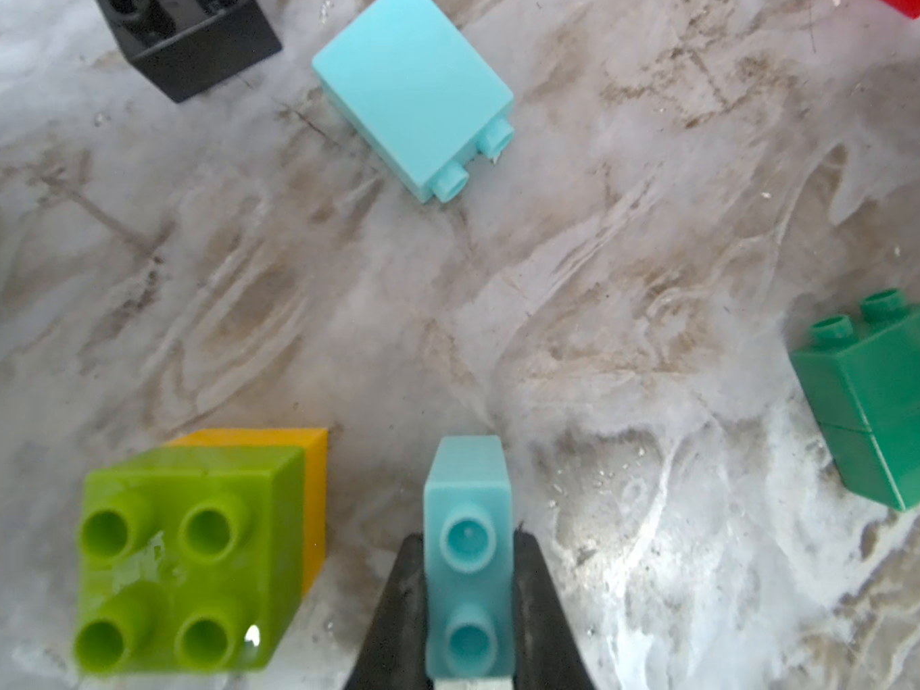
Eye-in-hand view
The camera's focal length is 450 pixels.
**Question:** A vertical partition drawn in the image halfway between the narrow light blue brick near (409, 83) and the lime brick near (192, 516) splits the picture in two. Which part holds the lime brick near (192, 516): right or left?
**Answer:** Left.

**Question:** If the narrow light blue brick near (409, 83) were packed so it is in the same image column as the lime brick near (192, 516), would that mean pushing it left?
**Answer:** Yes.

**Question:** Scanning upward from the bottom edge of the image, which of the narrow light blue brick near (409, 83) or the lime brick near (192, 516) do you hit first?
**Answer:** The lime brick.

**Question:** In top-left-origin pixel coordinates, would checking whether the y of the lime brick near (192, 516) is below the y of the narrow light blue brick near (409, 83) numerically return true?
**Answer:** No.

